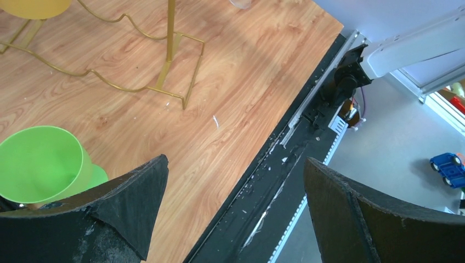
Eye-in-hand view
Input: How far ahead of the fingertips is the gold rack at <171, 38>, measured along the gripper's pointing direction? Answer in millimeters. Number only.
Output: 310
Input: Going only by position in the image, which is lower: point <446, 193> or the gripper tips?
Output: point <446, 193>
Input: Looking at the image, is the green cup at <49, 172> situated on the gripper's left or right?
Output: left
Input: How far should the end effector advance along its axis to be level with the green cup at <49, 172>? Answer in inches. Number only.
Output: 3
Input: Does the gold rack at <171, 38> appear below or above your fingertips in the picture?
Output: above
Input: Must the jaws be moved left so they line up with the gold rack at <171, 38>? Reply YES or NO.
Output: YES
